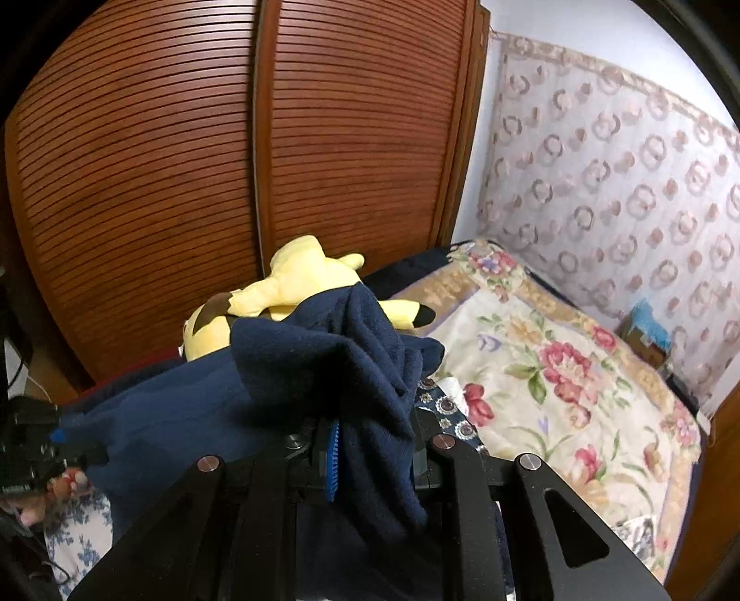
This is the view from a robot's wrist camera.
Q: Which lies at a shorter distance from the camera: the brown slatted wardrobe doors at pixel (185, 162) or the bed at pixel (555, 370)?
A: It's the brown slatted wardrobe doors.
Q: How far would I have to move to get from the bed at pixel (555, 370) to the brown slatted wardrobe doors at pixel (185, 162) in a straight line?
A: About 106.4 cm apart.
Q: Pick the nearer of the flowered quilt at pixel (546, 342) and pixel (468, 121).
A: The flowered quilt at pixel (546, 342) is nearer the lens.
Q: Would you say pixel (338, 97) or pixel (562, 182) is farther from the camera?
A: pixel (562, 182)
